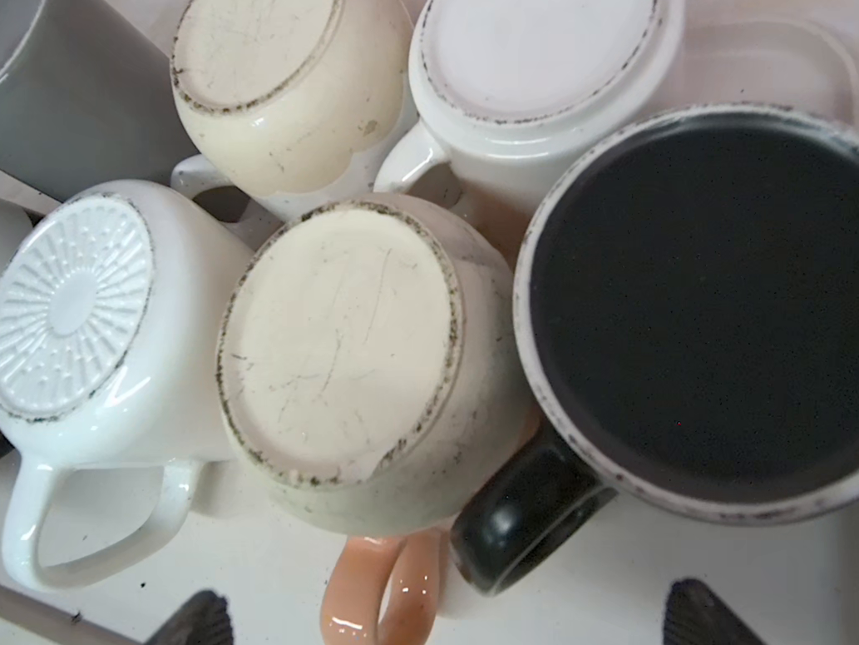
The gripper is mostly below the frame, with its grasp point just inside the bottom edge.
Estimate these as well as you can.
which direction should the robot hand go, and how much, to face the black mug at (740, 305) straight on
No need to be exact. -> 0.06 metres to the right, then 0.04 metres up
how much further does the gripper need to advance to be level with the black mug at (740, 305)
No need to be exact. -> 0.03 metres
